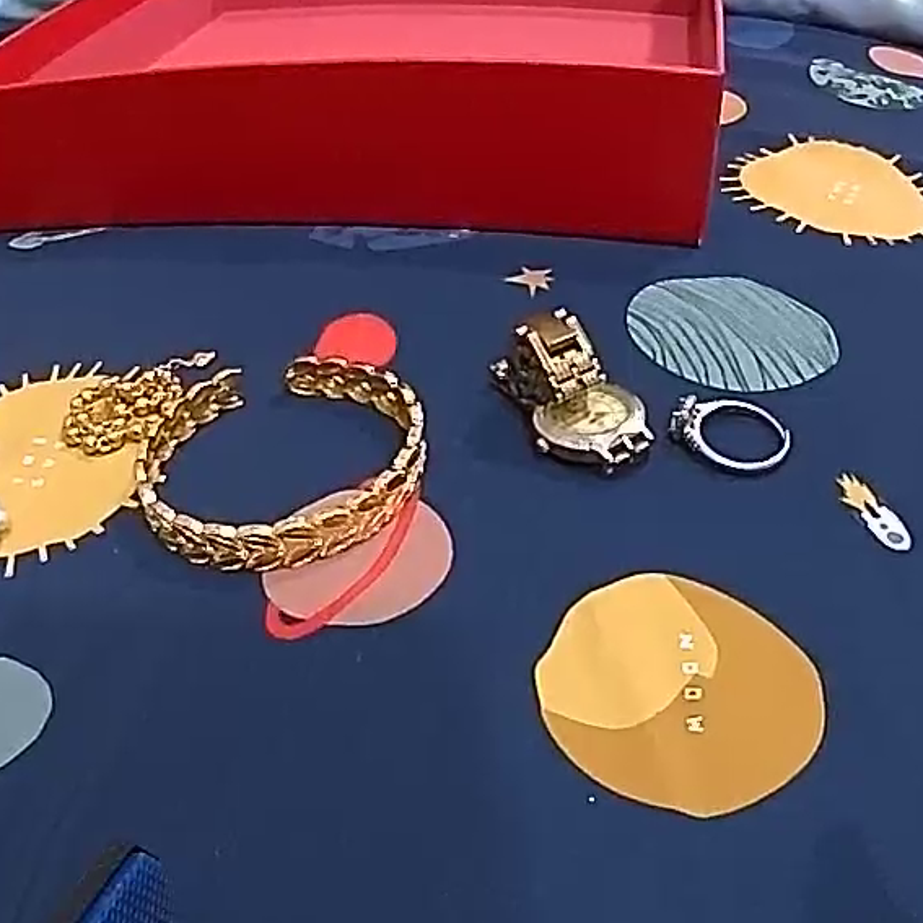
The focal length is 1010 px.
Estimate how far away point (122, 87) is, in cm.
22.8
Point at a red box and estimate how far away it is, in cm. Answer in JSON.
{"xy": [446, 69], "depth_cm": 22.4}
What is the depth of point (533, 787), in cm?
14.9
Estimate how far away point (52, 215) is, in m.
0.26
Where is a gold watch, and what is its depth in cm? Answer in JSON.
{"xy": [591, 422], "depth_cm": 20.0}
